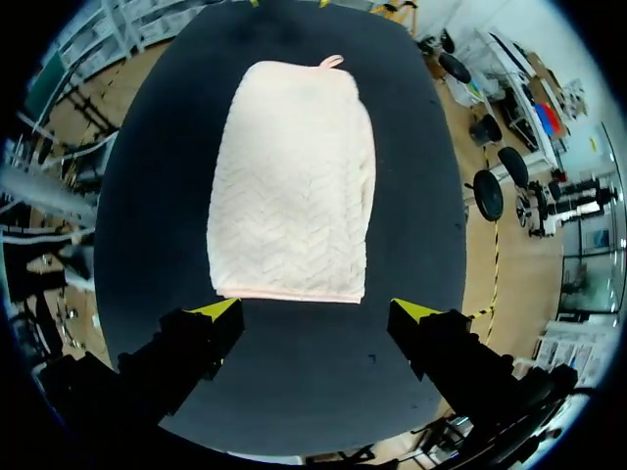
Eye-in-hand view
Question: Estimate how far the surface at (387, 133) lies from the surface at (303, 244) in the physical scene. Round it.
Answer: About 24 centimetres, straight-line.

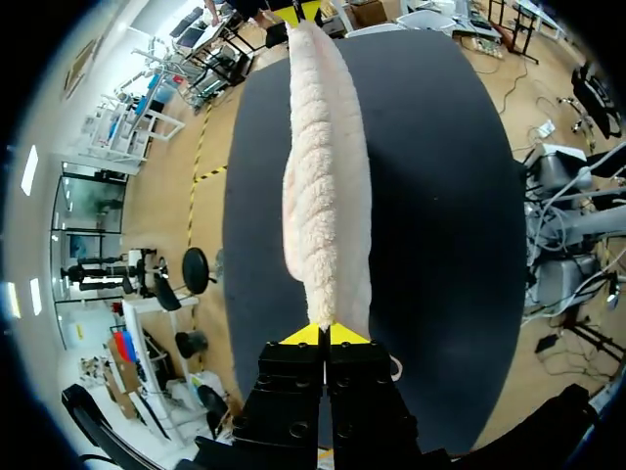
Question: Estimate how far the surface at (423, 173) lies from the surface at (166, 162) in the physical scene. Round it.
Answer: About 283 centimetres, straight-line.

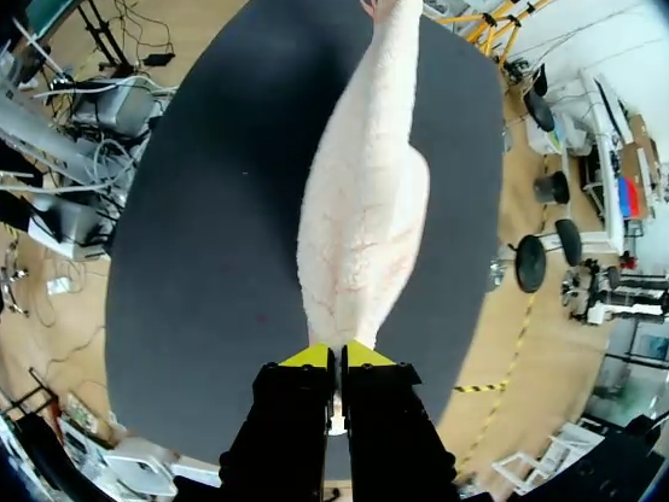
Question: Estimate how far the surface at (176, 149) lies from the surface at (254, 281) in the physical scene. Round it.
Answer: About 25 centimetres, straight-line.

